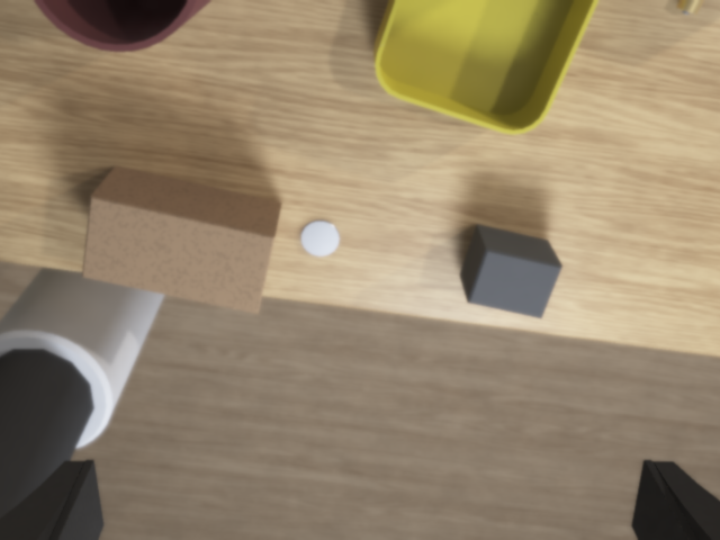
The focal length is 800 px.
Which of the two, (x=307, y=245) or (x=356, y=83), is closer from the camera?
(x=356, y=83)

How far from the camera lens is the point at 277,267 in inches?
18.46

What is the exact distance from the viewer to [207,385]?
4.824 feet

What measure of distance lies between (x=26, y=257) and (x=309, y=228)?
0.168m

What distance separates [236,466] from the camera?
155.2 cm

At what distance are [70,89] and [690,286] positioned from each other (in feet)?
1.206

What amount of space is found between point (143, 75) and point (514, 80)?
19.5 cm

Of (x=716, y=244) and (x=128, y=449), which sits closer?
(x=716, y=244)

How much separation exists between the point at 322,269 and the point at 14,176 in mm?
182

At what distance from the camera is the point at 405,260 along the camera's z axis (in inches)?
18.43

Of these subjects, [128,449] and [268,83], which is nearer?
[268,83]

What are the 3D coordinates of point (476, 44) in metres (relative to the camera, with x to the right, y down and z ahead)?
(0.059, -0.115, 0.413)

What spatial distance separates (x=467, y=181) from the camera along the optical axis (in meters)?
0.448

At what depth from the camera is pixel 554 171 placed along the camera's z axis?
0.446m

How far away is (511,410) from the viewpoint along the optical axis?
150.2 cm

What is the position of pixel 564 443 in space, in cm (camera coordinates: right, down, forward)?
(38.6, 32.9, 153.6)

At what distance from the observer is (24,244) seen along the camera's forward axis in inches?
18.12

